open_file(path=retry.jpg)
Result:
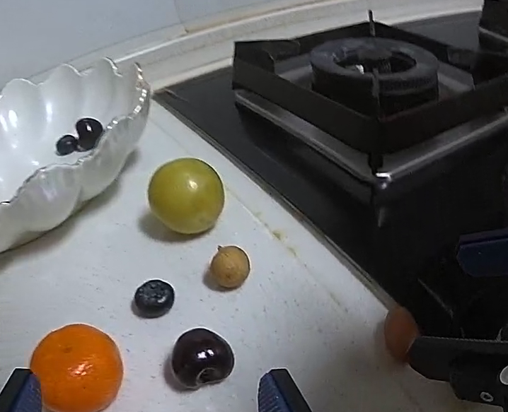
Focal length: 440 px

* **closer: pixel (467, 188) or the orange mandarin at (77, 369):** The orange mandarin at (77, 369)
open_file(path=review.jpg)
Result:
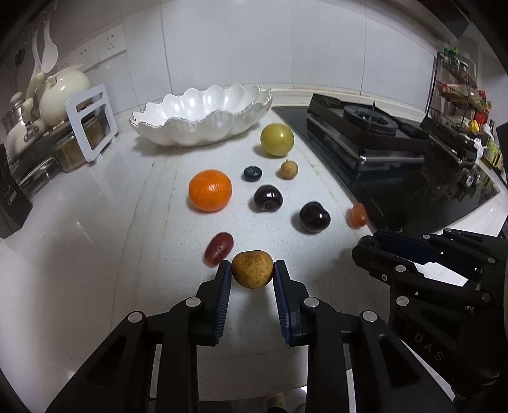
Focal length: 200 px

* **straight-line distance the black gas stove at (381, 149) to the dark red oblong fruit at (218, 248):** 27.6 cm
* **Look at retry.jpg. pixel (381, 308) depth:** 21.8 cm
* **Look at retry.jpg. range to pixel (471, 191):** 28.0 cm
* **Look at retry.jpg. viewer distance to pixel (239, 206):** 29.9 cm
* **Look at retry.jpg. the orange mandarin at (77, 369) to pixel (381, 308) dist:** 15.3 cm
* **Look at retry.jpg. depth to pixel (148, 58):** 51.1 cm
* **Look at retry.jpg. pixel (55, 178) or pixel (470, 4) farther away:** Pixel (470, 4)
